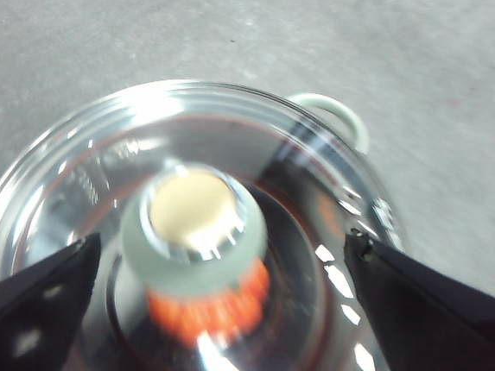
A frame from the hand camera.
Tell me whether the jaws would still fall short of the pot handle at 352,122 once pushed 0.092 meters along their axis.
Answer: yes
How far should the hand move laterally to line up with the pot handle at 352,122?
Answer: right 9.5 centimeters
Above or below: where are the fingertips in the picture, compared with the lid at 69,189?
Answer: below
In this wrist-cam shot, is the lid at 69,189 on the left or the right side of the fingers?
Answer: left
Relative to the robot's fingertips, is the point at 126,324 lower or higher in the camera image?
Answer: lower
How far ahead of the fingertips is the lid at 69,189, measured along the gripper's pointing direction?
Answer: 13.1 centimeters
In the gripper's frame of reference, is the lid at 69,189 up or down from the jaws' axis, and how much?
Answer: down 3.8 centimeters
